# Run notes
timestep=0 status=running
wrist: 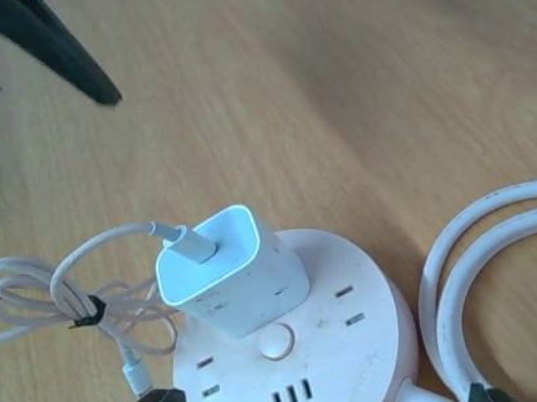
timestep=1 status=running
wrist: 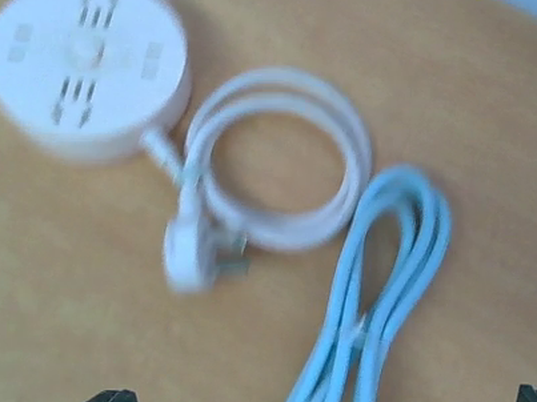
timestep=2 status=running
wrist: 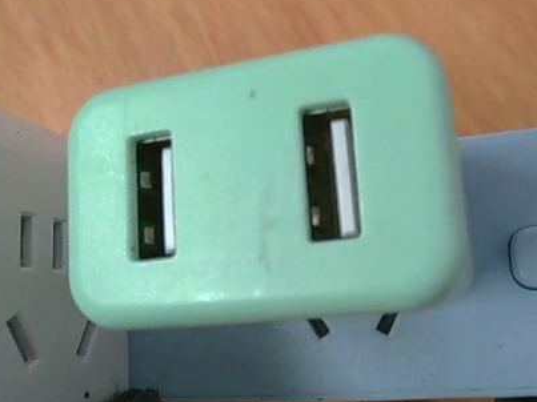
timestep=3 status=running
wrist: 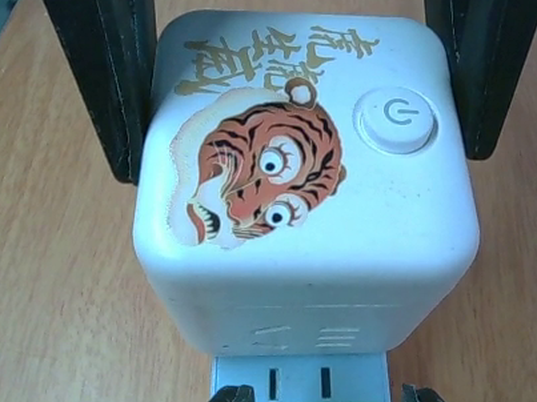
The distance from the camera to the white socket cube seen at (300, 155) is 0.086 m.
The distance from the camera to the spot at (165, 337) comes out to 0.172 m.
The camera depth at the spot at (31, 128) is 0.232 m.
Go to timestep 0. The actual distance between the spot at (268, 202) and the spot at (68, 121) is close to 0.212 m.
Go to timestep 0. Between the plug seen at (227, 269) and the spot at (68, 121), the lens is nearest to the plug seen at (227, 269).
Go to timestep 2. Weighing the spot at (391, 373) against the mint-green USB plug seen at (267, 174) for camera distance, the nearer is the mint-green USB plug seen at (267, 174).
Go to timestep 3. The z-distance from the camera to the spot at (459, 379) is 0.155 m.
